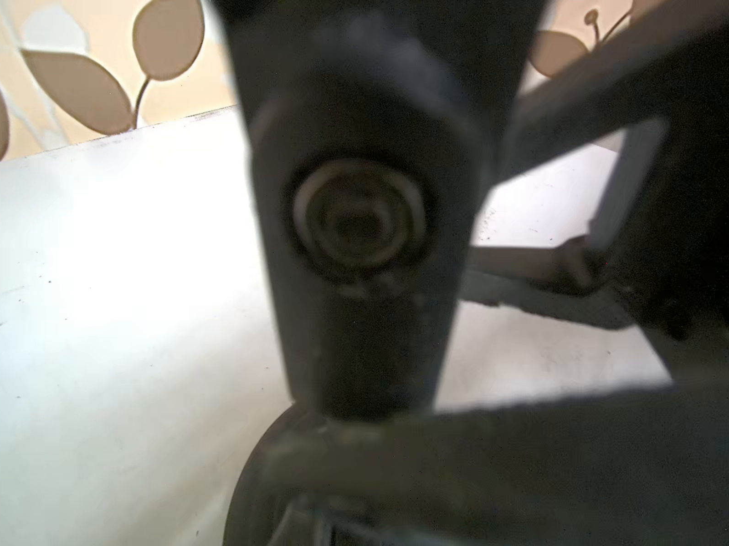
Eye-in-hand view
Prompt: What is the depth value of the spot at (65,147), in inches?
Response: 13.9in.

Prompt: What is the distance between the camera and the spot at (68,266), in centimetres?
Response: 22.5cm.

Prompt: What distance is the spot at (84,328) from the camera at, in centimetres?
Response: 19.2cm.

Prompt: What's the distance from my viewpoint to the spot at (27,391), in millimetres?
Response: 165mm.

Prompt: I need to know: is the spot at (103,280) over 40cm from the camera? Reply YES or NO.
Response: NO.

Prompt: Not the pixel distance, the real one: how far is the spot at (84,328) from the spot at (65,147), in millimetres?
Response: 289mm.

